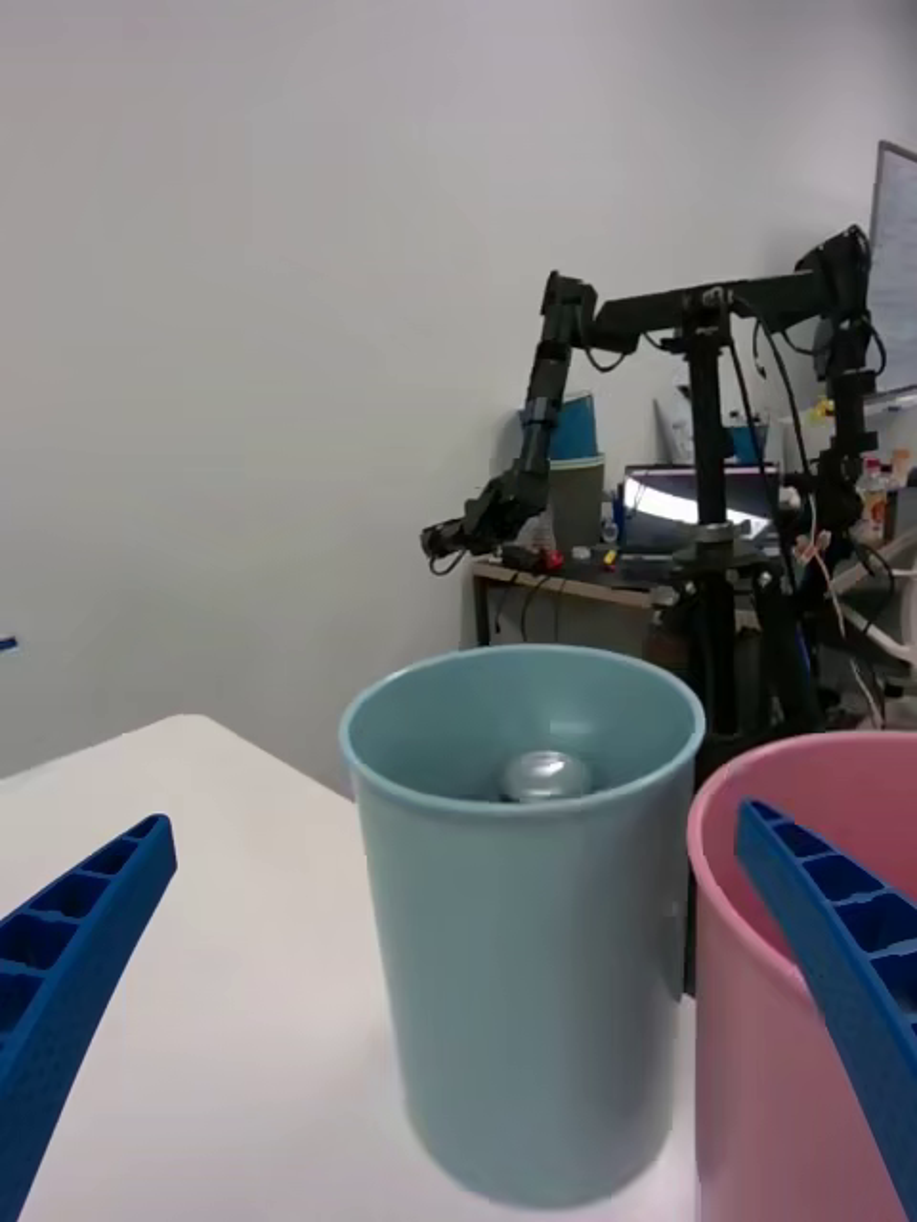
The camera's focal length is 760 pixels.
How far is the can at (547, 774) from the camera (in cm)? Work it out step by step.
Physical size ≈ 4.4 cm
Edge pixels: (503, 780), (585, 770)
Size in pixels = √((585 − 503)² + (780 − 770)²) = 83 px
Distance from the camera = focal length × physical size / size in pixels = 760 × 4.4 / 83 = 40.3 cm
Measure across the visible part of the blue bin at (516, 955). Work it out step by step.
Physical size ≈ 13.8 cm
Edge pixels: (375, 912), (683, 938)
Size in pixels = √((683 − 375)² + (938 − 912)²) = 309 px
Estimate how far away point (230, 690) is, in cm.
152.3
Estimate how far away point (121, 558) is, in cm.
132.9
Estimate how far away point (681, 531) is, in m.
1.823
